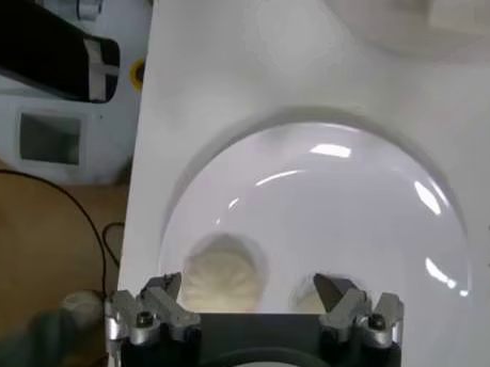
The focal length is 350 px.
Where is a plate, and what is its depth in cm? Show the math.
Pixel: (312, 197)
Opposite edges: (201, 170), (469, 300)
Size in pixels = √((469 - 201)² + (300 - 170)²) = 298 px
True size ≈ 30.4 cm
Depth = focal length · true size / size in pixels = 350 · 30.4 / 298 = 35.7 cm
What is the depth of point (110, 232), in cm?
116.8
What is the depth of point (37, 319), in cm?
101.3
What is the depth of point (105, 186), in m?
1.16
